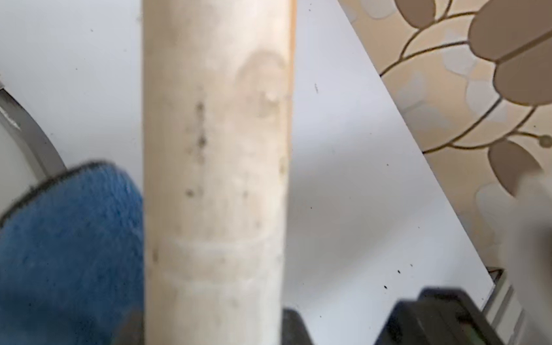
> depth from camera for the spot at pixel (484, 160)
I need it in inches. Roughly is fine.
It's roughly 28 in from the lens.
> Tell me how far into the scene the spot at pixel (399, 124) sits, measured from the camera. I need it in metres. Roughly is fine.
It's about 0.65 m away.
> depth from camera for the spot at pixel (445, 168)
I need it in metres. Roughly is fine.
0.74 m.
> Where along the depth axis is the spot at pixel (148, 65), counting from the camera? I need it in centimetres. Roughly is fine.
The depth is 6 cm.
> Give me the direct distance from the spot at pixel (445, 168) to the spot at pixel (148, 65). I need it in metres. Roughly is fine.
It comes to 0.73 m.
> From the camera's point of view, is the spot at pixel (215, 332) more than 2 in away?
yes
